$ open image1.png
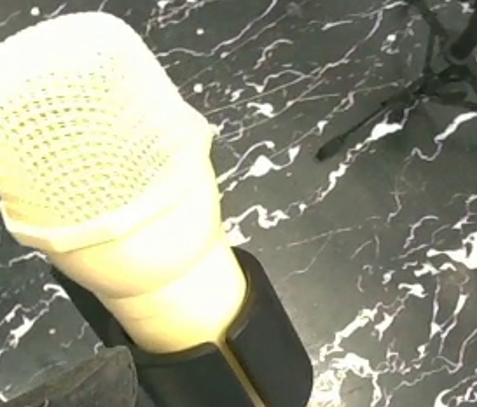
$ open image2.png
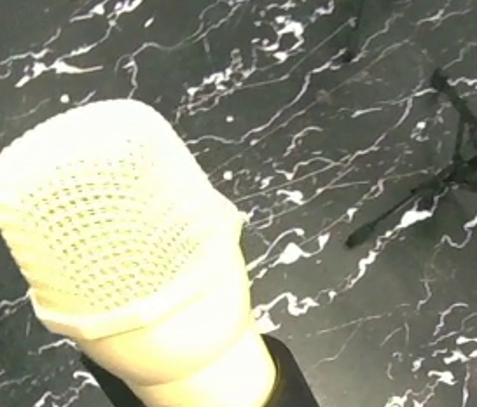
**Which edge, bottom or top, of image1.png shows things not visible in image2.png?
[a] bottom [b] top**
[a]

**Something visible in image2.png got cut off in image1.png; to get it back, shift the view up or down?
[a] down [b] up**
[b]

